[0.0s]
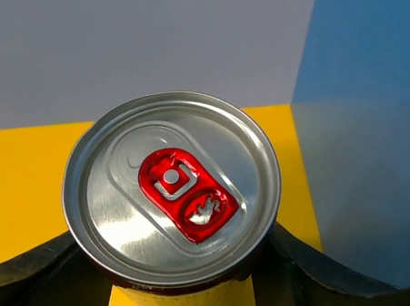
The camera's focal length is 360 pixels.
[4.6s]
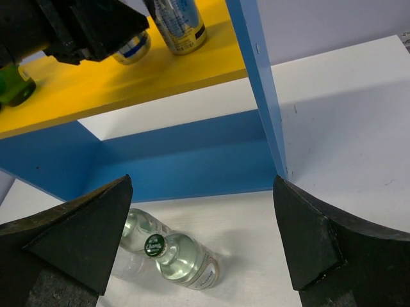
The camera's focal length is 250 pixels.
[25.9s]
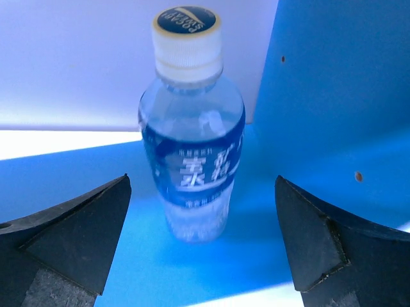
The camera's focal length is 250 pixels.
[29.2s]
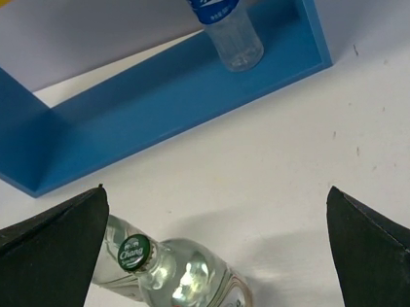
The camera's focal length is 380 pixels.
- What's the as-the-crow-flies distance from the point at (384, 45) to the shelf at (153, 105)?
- About 13.7 in apart.
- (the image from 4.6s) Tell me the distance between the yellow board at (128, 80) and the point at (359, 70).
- About 19.5 in, straight-line.
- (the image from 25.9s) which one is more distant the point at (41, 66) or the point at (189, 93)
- That would be the point at (41, 66).
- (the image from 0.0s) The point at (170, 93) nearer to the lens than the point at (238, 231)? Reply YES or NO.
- NO.
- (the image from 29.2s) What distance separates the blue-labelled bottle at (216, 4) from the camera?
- Close to 18.5 in.
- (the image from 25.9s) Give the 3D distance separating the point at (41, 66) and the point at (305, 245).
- Just about 12.3 in.
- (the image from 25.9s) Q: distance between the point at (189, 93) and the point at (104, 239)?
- ~3.1 in
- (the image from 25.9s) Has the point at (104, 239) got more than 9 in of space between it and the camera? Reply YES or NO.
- NO.
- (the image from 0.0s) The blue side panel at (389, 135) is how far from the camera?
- Roughly 4.8 in from the viewpoint.
